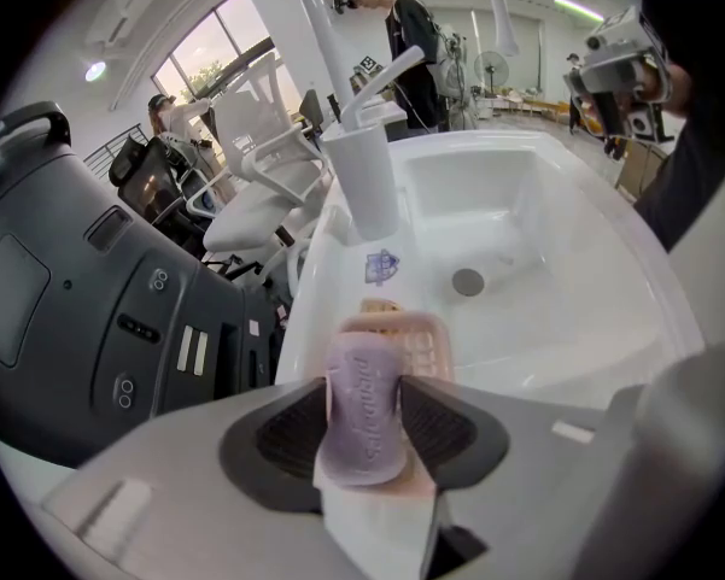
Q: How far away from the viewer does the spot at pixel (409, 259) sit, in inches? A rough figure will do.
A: It's 7in away.
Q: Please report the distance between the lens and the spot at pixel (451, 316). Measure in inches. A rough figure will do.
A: It's 11in away.
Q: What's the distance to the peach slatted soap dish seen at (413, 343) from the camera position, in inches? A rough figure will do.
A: Roughly 5in.
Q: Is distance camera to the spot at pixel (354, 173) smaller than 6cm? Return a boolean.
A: false
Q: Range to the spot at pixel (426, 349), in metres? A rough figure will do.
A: About 0.13m from the camera.
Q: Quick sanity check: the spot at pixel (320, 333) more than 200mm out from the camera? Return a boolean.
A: false
